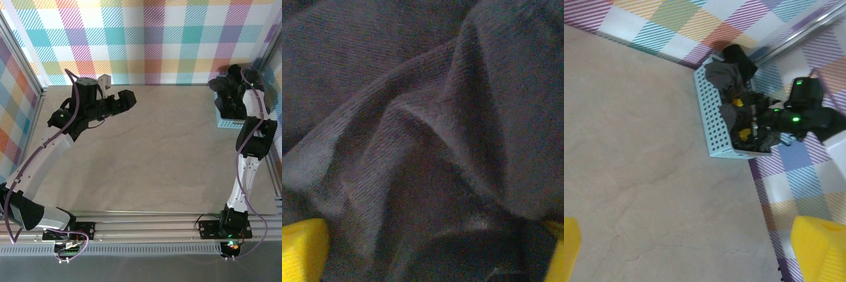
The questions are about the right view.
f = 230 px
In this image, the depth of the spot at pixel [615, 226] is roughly 0.38 metres.
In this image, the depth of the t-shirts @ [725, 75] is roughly 0.61 metres.
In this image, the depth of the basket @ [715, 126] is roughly 0.62 metres.
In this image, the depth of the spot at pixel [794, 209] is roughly 0.75 metres.
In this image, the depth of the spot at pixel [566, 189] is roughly 0.34 metres.
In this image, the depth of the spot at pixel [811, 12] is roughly 0.66 metres.
